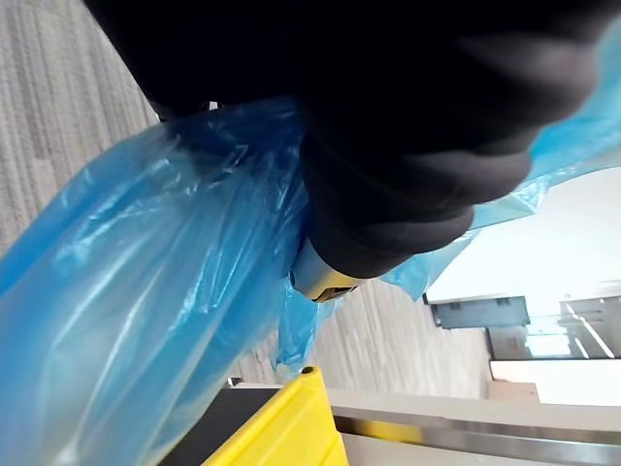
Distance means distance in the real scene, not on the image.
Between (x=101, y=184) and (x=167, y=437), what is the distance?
9.1 cm

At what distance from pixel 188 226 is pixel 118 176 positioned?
0.077ft

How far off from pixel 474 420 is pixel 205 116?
553mm

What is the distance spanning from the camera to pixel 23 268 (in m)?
0.084

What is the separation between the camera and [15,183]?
0.437 m

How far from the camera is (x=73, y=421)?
83 mm

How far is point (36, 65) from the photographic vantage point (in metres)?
0.478

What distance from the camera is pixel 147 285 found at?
0.292ft

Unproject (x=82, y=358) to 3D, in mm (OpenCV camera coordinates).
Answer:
(-66, 32, 82)

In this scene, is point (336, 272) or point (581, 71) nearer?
point (581, 71)

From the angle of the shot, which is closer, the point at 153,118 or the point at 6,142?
the point at 6,142

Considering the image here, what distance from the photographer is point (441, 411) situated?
499mm

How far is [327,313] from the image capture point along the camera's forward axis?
0.141 metres

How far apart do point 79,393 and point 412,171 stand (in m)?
0.105

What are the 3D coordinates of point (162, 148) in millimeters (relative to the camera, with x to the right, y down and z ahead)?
(-47, -29, 89)

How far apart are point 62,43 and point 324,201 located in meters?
0.724

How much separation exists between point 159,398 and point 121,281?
0.041 m

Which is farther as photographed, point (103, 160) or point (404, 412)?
point (404, 412)

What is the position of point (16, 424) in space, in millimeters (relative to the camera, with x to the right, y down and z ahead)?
(-82, 49, 77)

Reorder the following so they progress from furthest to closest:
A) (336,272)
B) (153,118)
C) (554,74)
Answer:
(153,118)
(336,272)
(554,74)

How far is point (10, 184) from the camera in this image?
432 mm

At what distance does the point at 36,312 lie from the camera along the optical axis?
81mm

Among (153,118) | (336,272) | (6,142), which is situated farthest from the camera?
(153,118)
